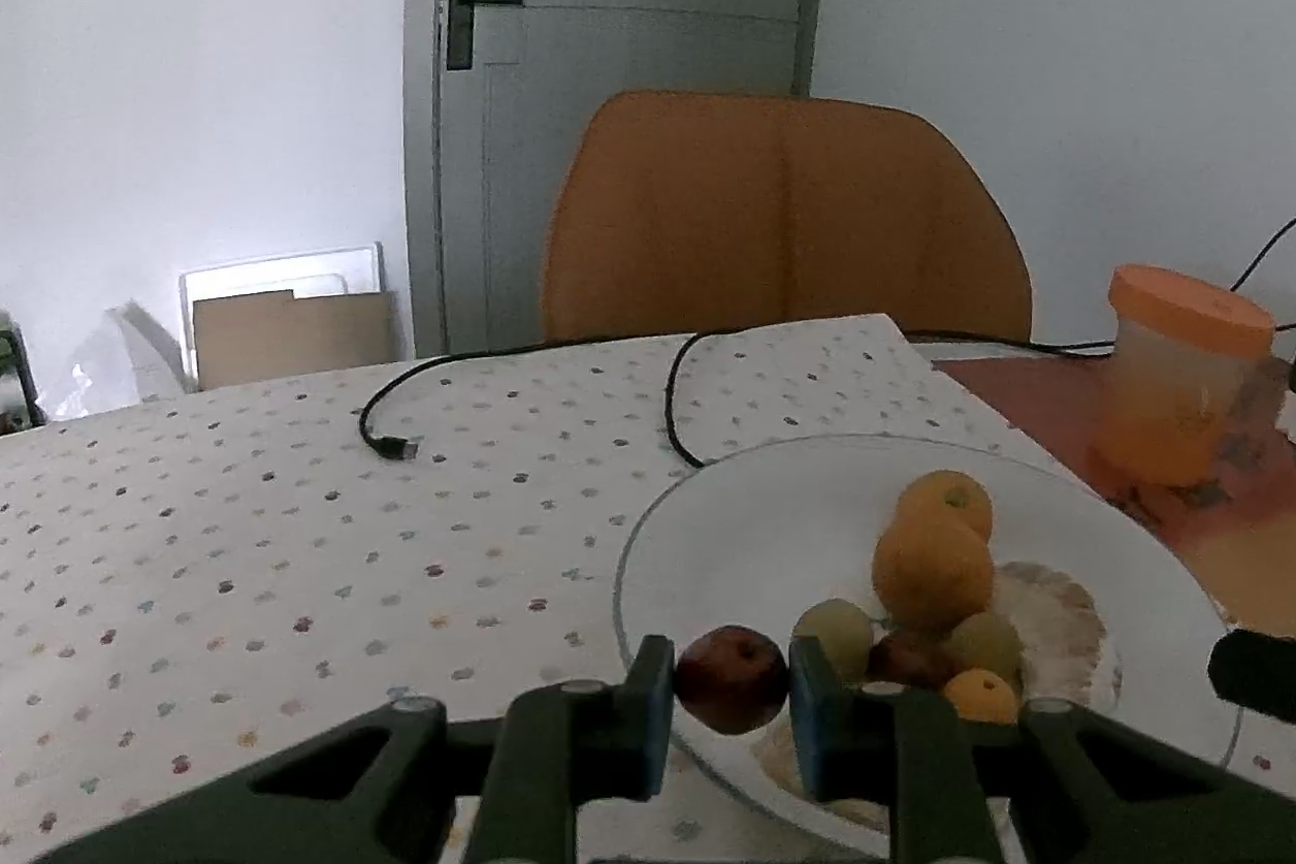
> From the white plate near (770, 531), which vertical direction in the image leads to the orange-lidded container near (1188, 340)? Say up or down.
Up
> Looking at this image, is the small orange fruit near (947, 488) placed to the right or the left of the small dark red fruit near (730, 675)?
Right
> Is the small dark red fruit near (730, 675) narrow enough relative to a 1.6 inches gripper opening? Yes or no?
Yes
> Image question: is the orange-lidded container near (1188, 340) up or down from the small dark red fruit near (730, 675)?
Up
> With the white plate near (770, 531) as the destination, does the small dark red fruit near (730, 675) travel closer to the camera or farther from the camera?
Farther
